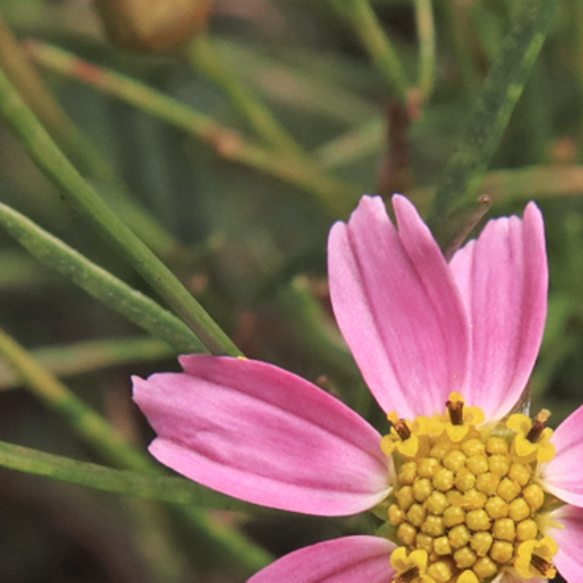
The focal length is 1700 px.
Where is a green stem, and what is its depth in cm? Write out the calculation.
Pixel: (203, 129)
Edge pixels: (29, 46), (355, 201)
Size in pixels = √((355 − 29)² + (201 − 46)²) = 361 px
Physical size ≈ 1.6 cm
Depth = focal length × physical size / size in pixels = 1700 × 1.6 / 361 = 7.5 cm
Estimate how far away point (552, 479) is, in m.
0.057
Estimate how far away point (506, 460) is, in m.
0.057
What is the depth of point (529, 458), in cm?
5.7
